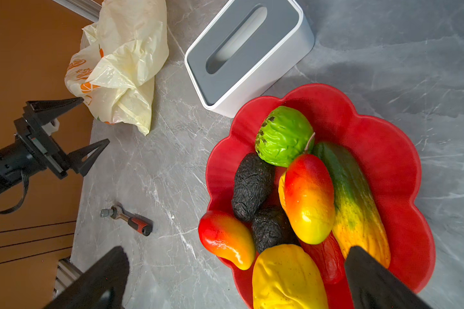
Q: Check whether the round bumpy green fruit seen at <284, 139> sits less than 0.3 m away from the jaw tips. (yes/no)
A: yes
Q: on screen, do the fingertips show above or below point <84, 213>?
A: below
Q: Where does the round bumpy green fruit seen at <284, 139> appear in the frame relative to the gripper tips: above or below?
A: above
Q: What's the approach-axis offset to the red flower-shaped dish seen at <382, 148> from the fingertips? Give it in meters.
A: 0.127 m
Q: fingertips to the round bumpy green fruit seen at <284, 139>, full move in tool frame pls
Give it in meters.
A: right: 0.050 m, down: 0.021 m and forward: 0.143 m
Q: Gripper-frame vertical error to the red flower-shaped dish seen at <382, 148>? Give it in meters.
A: down: 0.024 m
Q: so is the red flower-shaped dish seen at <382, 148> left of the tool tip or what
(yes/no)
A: no
